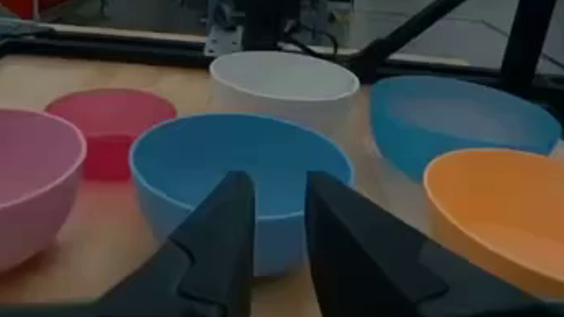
Question: To get rid of the part of the small orange bowl at (x=554, y=227) with a single half-width crop, which side should I cut away, right or left?
(a) right
(b) left
Answer: a

Question: Pushing the small orange bowl at (x=554, y=227) leftward: does that bring it nearer the image centre?
(a) no
(b) yes
Answer: b

